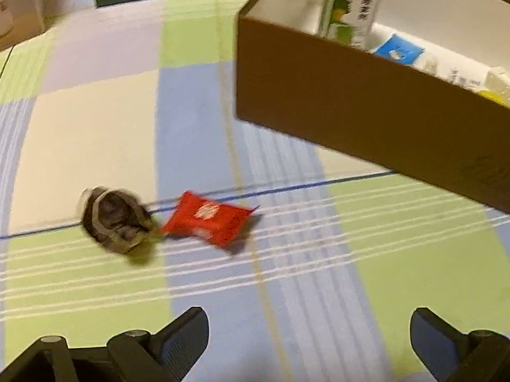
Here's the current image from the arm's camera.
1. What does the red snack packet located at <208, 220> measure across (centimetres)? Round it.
3 centimetres
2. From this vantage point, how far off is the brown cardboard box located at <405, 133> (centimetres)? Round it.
31 centimetres
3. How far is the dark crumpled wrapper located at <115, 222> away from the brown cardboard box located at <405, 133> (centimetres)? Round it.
24 centimetres
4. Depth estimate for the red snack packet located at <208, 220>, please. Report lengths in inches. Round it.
11 inches
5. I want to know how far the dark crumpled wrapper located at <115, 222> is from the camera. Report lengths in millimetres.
254 millimetres
